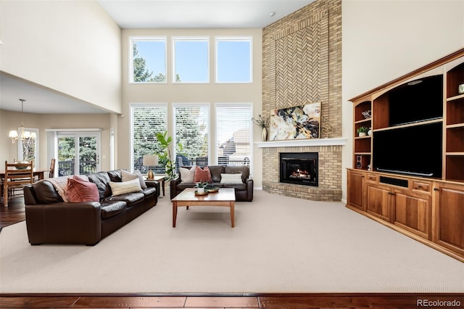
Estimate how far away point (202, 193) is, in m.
4.07
